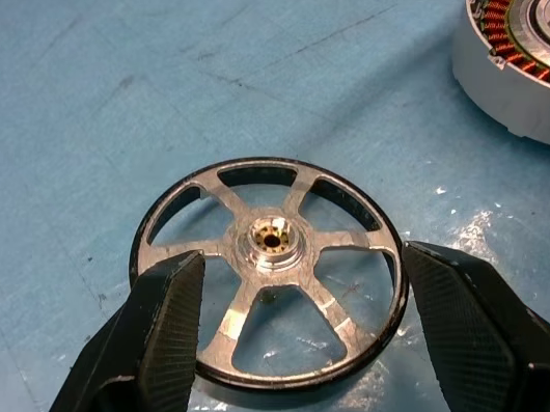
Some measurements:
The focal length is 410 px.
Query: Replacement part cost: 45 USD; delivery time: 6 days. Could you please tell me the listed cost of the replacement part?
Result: The replacement part is listed at 45 USD.
Query: How far does the camera sit from pixel (351, 34)?
Result: About 188 mm.
Query: What's farther from the viewpoint: pixel (3, 185) or the spoked rotor at (270, 240)?
Result: Pixel (3, 185).
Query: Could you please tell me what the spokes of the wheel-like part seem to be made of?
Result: The spokes seem to be made of bare, silvery metal.
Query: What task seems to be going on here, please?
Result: A gripper seems to be picking up or placing a spoked wheel-like part, perhaps while a motor is being assembled or taken apart.
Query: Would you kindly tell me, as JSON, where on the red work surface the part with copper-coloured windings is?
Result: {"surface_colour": "blue", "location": "top right corner", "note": "The work surface is blue, not red."}
